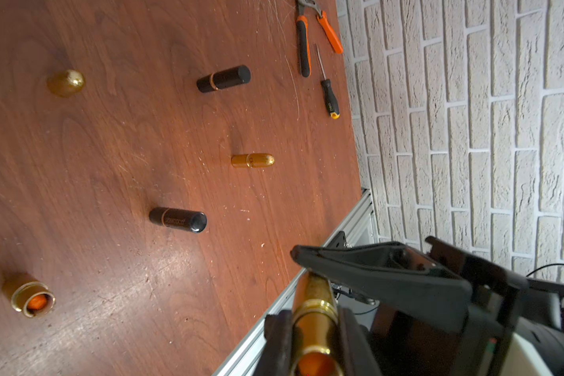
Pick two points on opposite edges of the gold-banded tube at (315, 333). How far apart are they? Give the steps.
True size ~ 1.3 cm
Edge pixels: (293, 333), (338, 333)
Apparent size = 338 - 293 = 45 px
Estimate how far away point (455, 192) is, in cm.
70.8
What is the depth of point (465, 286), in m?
0.132
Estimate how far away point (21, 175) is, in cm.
21.9
